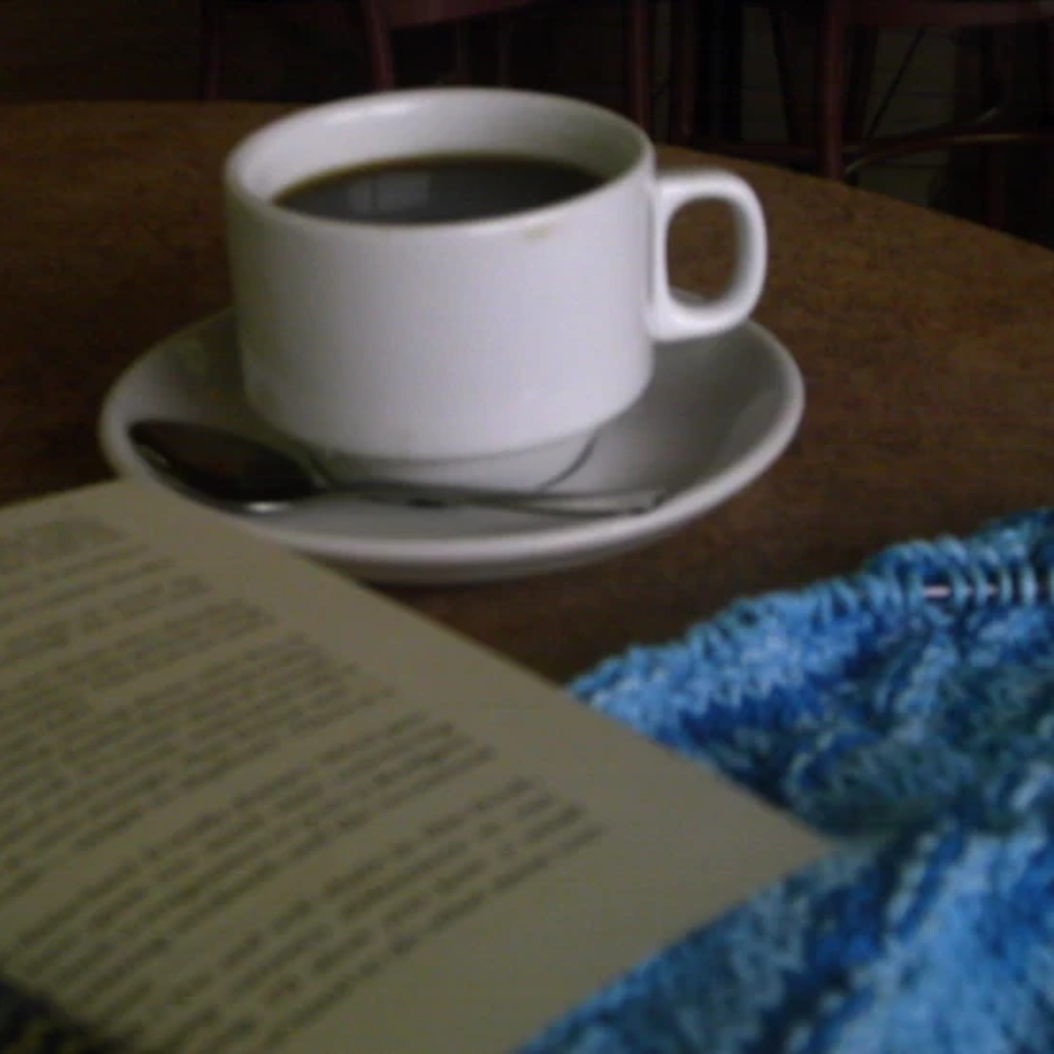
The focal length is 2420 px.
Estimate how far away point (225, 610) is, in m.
0.439
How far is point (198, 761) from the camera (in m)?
0.399
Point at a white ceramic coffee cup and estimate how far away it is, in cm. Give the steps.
Location: (466, 288)
Opposite edges: (236, 311), (765, 257)
Apparent size = √((765 − 236)² + (311 − 257)²) = 532 px
Actual size ≈ 10.7 cm
Distance = focal length × actual size ÷ apparent size = 2420 × 10.7 ÷ 532 = 48.7 cm
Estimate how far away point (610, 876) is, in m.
0.376
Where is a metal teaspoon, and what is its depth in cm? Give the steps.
Location: (294, 481)
Opposite edges: (140, 455), (650, 508)
Apparent size = √((650 − 140)² + (508 − 455)²) = 513 px
Actual size ≈ 10.6 cm
Distance = focal length × actual size ÷ apparent size = 2420 × 10.6 ÷ 513 = 50.0 cm
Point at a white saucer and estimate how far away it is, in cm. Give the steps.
Location: (650, 443)
Opposite edges: (110, 460), (782, 449)
Apparent size = √((782 − 110)² + (460 − 449)²) = 672 px
Actual size ≈ 14.3 cm
Distance = focal length × actual size ÷ apparent size = 2420 × 14.3 ÷ 672 = 51.5 cm
